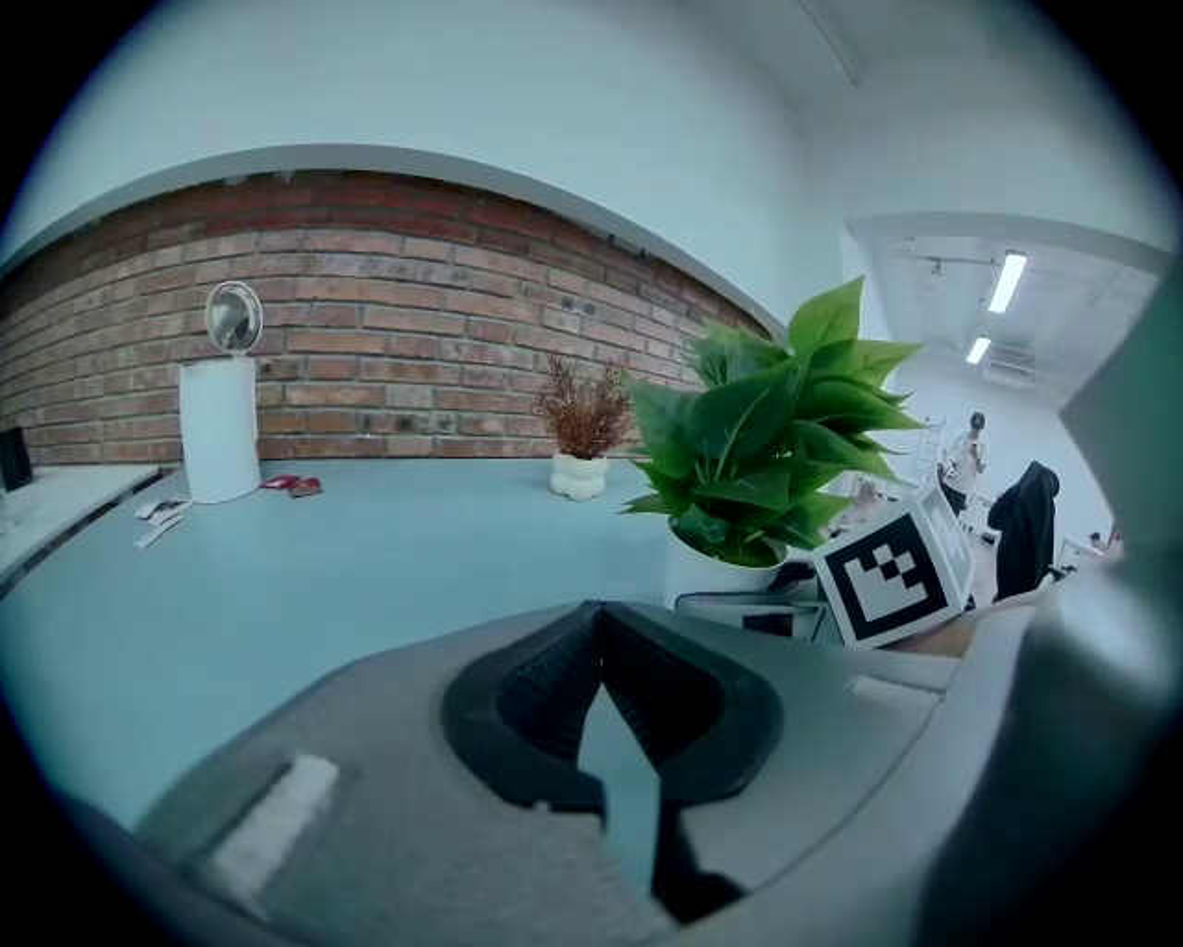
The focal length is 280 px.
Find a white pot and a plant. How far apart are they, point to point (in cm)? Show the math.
White pot: at (577, 478), depth ≈ 49.2 cm
Plant: at (585, 415), depth ≈ 45.5 cm
Difference in the image plane ≈ 10.6 cm
Depth difference = 49.2 - 45.5 = 3.7 cm
Distance = √(difference in the image plane² + depth difference²) = √(10.6² + 3.7²) = 11.2 cm
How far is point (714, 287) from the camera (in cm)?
85.3
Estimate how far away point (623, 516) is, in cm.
46.4
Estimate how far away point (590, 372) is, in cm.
77.7
